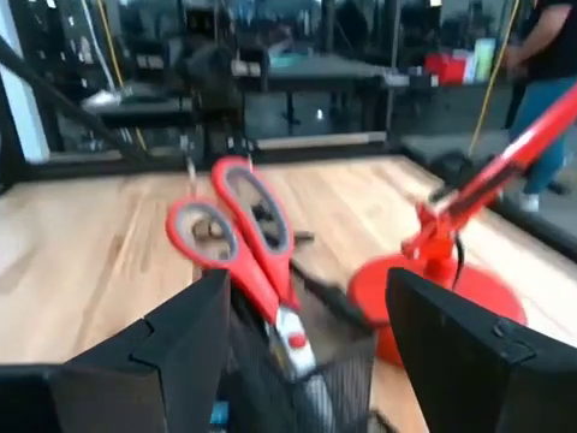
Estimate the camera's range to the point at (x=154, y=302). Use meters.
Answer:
0.372
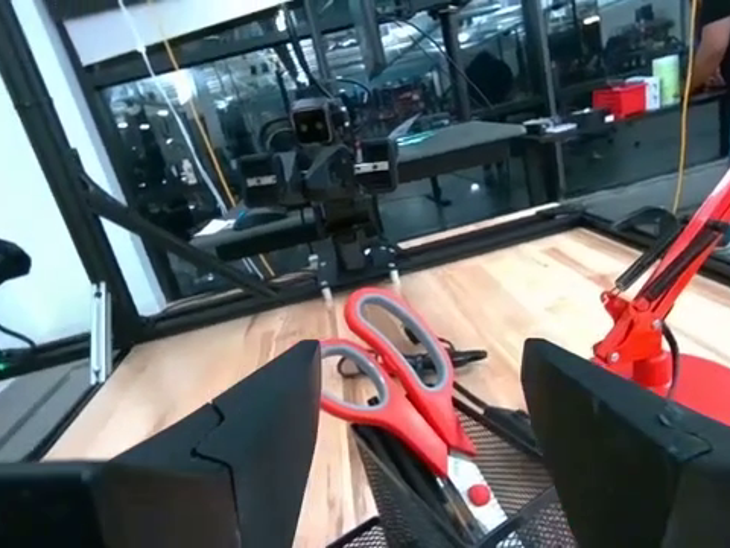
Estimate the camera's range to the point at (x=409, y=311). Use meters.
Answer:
0.269
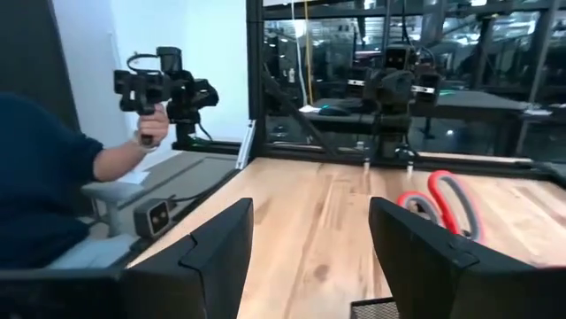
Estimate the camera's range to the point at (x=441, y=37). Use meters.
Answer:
1.076
